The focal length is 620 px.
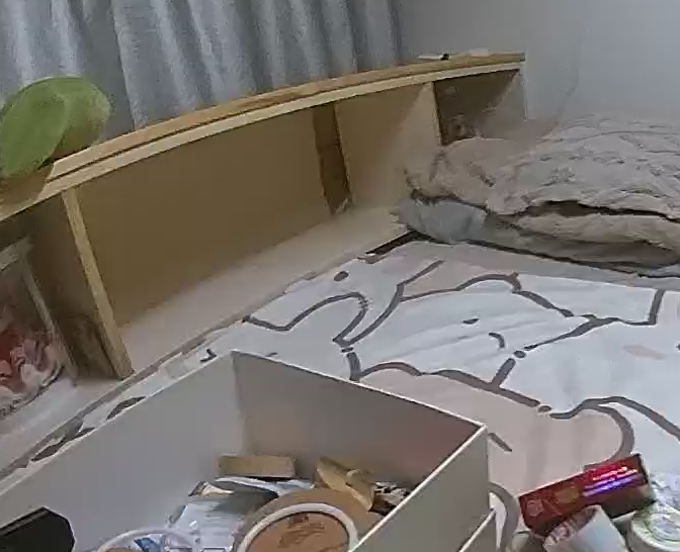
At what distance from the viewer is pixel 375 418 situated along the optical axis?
1.433 feet

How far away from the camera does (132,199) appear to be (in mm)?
1014

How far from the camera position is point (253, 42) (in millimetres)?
1234

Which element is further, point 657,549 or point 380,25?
point 380,25

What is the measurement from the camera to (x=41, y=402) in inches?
29.38

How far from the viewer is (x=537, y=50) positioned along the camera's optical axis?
1.307 meters

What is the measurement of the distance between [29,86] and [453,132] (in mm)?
1025

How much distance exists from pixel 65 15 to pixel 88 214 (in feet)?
1.168

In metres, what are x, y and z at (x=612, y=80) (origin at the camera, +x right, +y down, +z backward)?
(0.542, -0.447, -1.210)

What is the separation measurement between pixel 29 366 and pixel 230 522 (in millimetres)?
454

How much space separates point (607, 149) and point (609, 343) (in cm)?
37.3

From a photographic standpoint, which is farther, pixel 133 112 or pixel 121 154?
pixel 133 112

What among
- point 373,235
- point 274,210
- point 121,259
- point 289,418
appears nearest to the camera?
point 289,418

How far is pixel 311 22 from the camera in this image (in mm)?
1298

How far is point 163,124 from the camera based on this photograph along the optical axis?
0.768m

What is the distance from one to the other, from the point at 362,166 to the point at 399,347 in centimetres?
64.4

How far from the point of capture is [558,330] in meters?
0.695

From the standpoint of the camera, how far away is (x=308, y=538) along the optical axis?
37.2 centimetres

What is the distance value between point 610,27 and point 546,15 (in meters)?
0.150

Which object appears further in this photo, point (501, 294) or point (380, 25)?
point (380, 25)

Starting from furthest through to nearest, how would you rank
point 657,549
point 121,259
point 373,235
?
point 373,235
point 121,259
point 657,549

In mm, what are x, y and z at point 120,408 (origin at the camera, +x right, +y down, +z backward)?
(-261, 138, -693)

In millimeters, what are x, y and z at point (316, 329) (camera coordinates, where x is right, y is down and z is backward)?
(-31, 69, -825)
